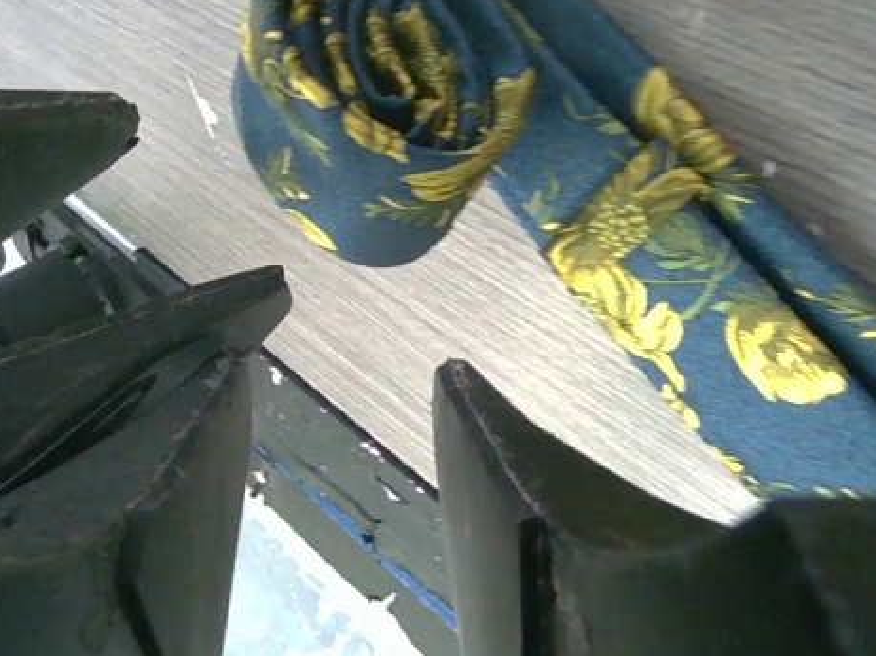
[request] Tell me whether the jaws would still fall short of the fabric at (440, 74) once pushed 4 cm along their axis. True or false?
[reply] True.
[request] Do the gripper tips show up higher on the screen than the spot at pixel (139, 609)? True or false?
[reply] True.
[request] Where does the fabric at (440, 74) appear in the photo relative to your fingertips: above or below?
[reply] Above.
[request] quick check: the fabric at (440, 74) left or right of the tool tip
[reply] Right.
